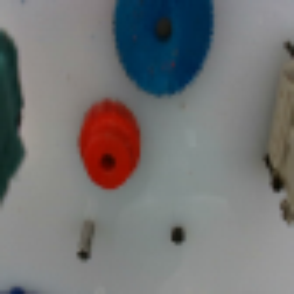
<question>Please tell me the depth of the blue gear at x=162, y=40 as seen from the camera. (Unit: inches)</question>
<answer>7.8 inches</answer>
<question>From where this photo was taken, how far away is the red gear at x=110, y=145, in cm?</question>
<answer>21.5 centimetres</answer>
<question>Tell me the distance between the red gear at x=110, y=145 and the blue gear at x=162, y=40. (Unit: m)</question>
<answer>0.094 metres</answer>
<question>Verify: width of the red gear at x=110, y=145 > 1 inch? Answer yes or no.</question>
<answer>yes</answer>
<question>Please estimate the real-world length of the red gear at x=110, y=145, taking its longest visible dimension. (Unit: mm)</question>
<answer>77 millimetres</answer>
